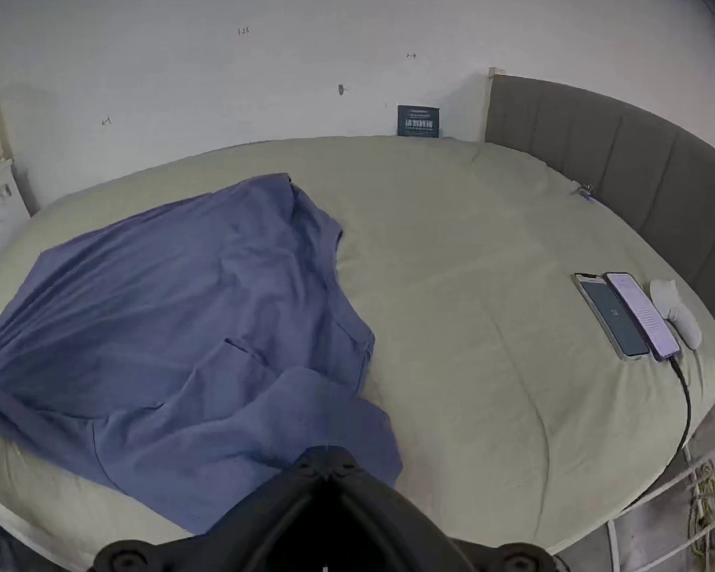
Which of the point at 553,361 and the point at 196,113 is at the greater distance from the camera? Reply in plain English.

Looks like the point at 196,113.

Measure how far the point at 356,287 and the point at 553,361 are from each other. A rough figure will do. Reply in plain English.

21 cm

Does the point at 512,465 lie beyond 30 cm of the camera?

no

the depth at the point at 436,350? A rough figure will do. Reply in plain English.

Close to 23 cm.

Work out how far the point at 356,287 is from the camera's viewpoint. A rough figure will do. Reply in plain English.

29 cm or so.

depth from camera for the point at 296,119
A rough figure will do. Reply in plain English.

97 cm from the camera.

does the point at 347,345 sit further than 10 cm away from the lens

yes

